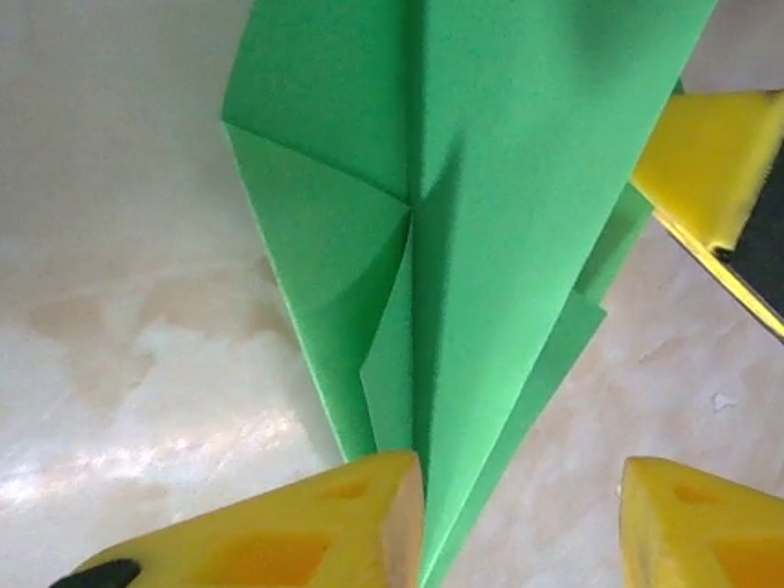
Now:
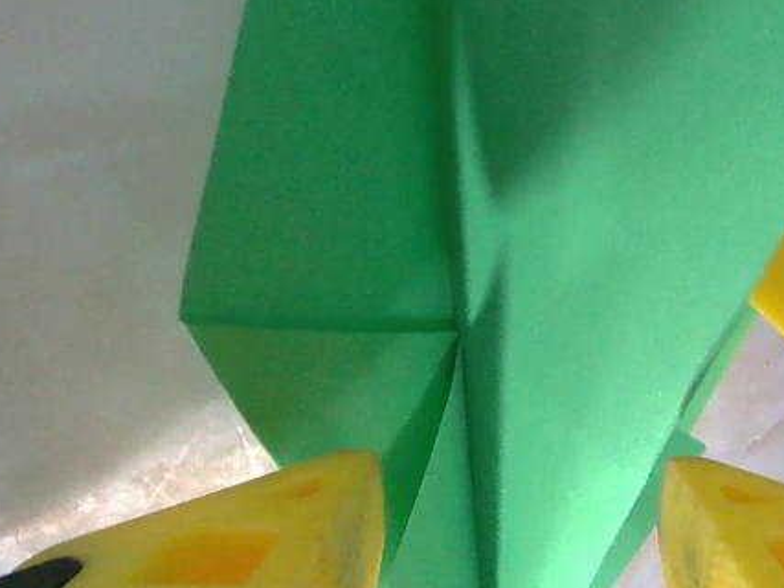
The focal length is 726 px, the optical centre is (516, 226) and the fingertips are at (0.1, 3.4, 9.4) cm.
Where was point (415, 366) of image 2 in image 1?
[379, 217]
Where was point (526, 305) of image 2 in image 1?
[472, 178]
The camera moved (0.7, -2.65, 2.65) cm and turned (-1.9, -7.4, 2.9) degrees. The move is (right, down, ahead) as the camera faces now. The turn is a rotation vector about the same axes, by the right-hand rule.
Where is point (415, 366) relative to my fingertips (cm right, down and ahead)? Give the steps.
In image 1: (379, 217)
Lens distortion: small
Corrected for the turn = (379, 217) rotated by (1.9, 7.4, -2.9) degrees = (473, 198)
Disparity in y = 198 - 366 = -168 px
Pixels from centre = 198 - 226 = -28 px
Depth = (focal length × move down - pixels from centre × move ahead) / disparity = (726 × (-2.65) - (-28) × 2.65) / (-168) = (-1923.9 - (-74.2)) / (-168) = -1849.7 / (-168) = 11.0 cm
Right of the camera = (x - centre x) × depth / focal length = (415 - 516) × 11.0 / 726 = -1.5 cm
Down from the camera = (y - centre y) × depth / focal length = (366 - 226) × 11.0 / 726 = 2.1 cm
Offset = (right, down, depth) - fingertips = (-1.5, 2.1, 11.0) - (0.1, 3.4, 9.4) = (-1.6, -1.3, 1.6) cm
Between the fingers? no
